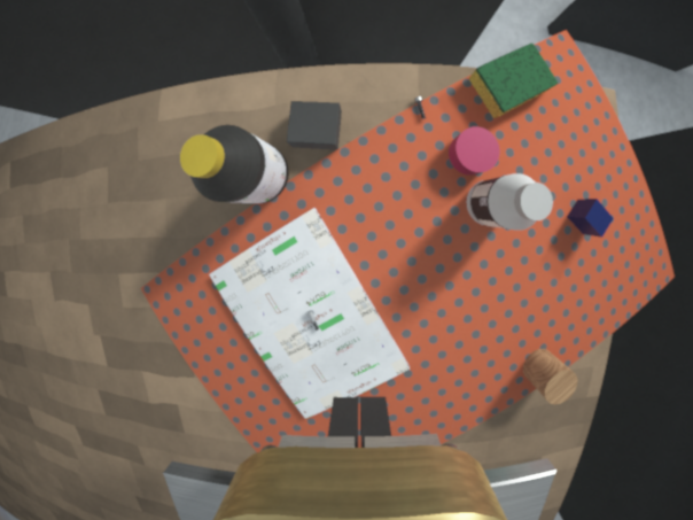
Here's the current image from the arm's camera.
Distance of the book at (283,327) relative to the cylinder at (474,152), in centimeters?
27.7 centimeters
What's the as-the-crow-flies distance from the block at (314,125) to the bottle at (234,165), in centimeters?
11.5 centimeters
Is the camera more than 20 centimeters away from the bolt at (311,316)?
Yes
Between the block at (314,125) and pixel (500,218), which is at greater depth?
The block at (314,125)
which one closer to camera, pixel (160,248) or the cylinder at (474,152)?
The cylinder at (474,152)
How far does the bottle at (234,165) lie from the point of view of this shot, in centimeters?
24.7 centimeters
